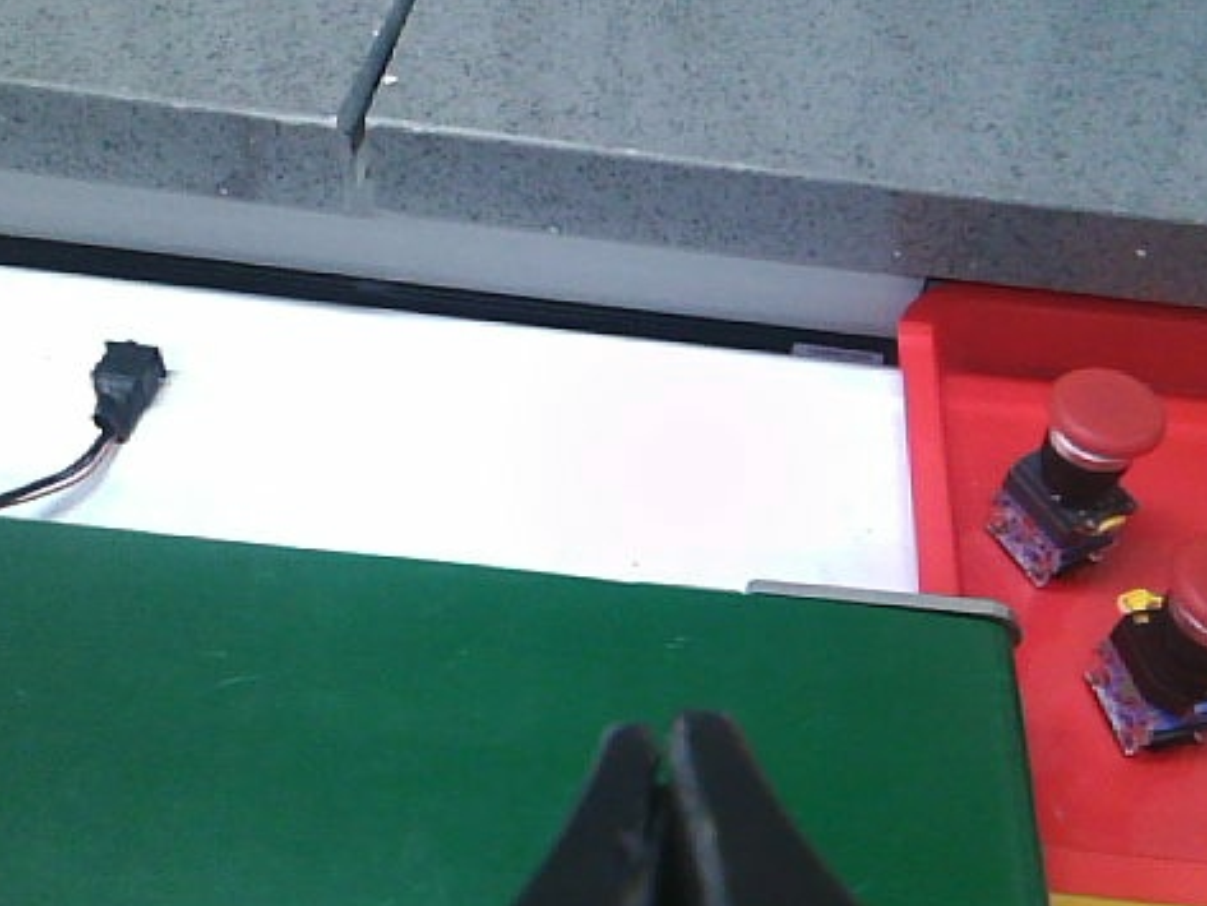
Operator: Length of the small black connector seen at (128, 376) (longest side)? Measure in centimetres.
Robot: ~3.7 centimetres.
Operator: what is distance of the small black connector seen at (128, 376) to the camera
Measure in centimetres.
Robot: ~47.4 centimetres.
